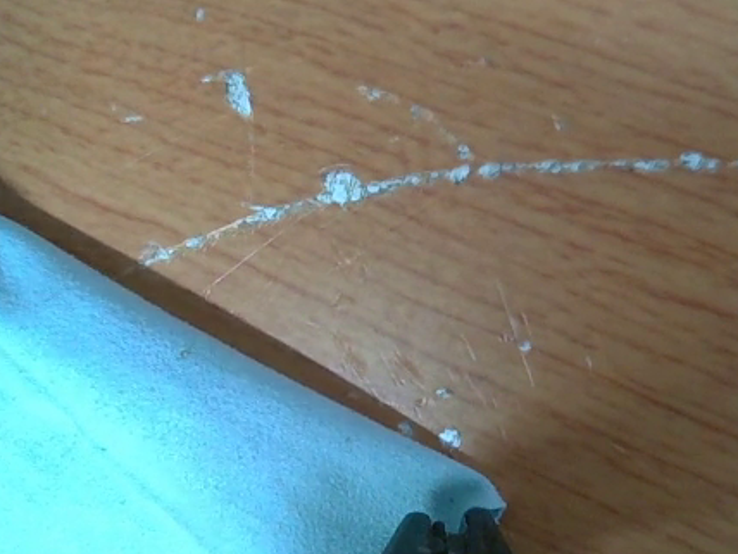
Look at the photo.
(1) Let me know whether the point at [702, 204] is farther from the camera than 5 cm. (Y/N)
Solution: Y
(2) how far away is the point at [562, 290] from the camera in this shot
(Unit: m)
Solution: 0.086 m
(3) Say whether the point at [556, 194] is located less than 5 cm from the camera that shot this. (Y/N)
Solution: N
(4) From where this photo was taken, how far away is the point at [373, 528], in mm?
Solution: 97 mm
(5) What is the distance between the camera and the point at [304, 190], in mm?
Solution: 99 mm
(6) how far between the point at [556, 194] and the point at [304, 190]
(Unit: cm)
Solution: 3.6 cm
